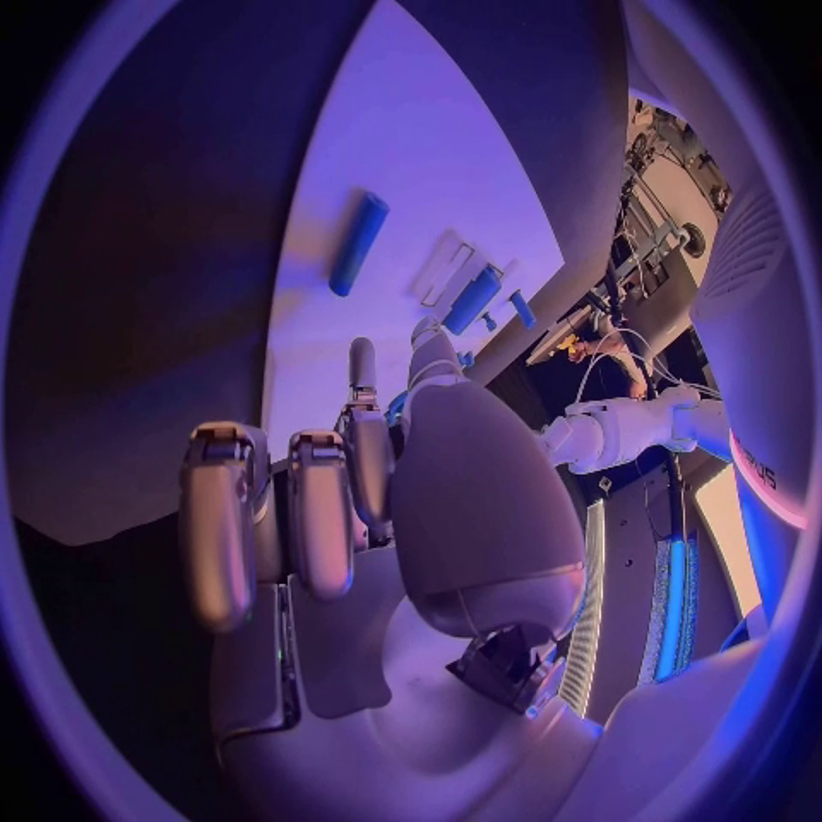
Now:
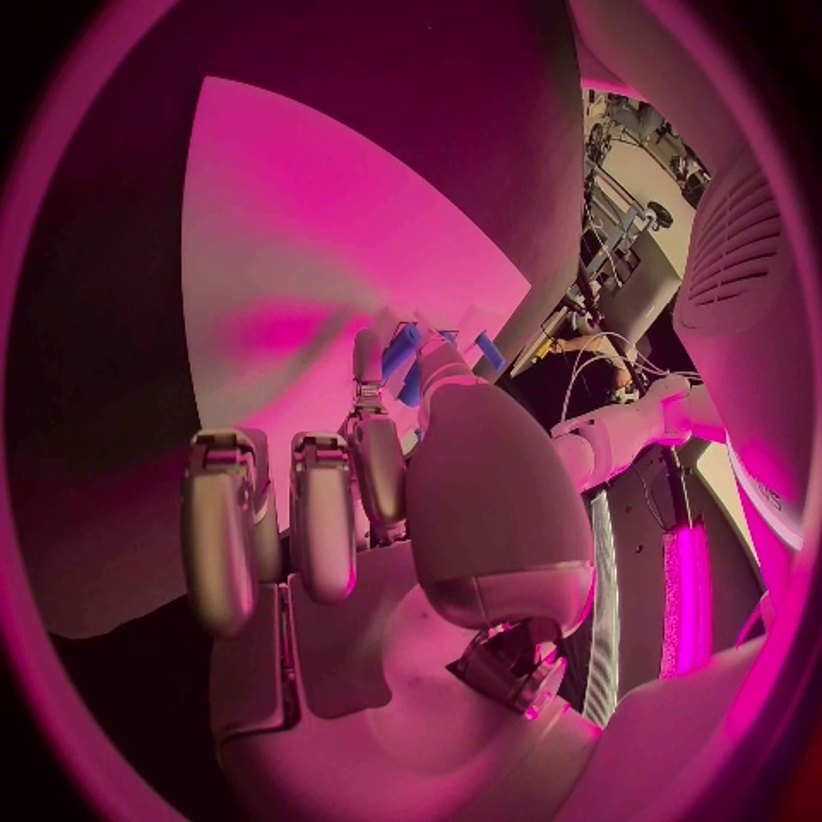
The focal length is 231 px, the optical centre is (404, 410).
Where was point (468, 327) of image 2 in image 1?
[509, 278]
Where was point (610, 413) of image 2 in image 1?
[623, 404]
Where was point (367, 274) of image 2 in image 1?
[447, 193]
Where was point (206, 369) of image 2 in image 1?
[304, 224]
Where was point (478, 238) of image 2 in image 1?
[530, 197]
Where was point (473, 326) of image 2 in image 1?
[513, 279]
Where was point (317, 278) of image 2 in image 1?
[413, 180]
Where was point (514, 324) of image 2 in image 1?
[543, 298]
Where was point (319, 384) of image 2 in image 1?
[384, 283]
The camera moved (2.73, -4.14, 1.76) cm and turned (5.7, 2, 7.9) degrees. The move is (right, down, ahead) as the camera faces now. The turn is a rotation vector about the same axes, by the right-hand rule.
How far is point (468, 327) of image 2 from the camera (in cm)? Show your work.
In image 1: (509, 278)
Lens distortion: too large to triangulate
Depth: about 22.8 cm
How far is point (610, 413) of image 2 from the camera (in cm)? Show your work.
In image 1: (623, 404)
Lens distortion: too large to triangulate
Depth: about 34.3 cm
